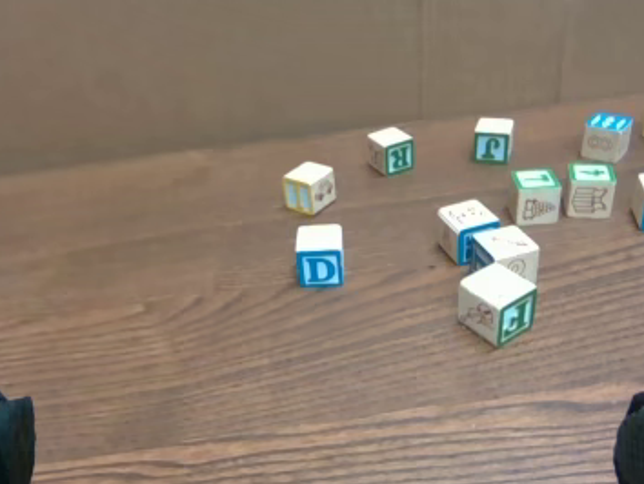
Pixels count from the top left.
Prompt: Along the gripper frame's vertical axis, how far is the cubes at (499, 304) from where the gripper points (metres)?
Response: 0.112 metres down.

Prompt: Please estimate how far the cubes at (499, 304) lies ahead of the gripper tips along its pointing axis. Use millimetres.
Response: 196 millimetres.

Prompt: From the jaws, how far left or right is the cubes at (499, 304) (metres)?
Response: 0.107 metres to the right.

